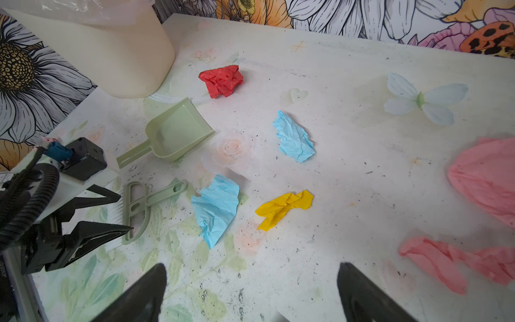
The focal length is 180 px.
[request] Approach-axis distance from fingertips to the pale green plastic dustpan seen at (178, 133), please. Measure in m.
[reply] 0.310 metres
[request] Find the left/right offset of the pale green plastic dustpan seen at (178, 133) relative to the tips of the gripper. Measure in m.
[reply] 0.151 metres to the left
